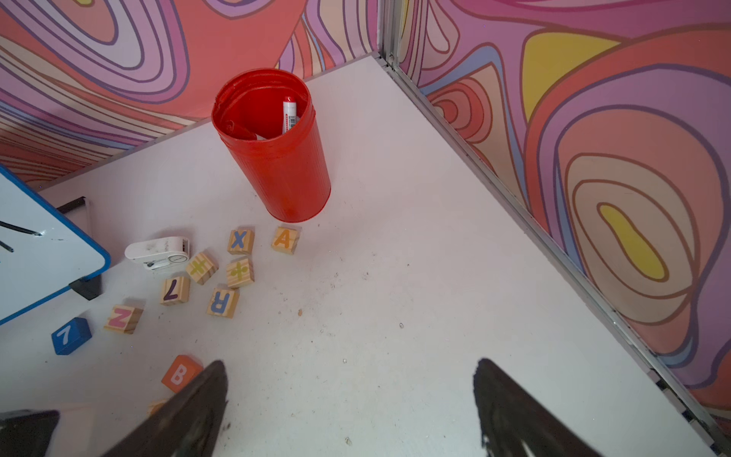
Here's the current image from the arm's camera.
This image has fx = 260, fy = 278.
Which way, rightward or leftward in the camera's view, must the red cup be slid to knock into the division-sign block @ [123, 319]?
Leftward.
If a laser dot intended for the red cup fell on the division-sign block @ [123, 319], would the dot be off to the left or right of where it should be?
Left.
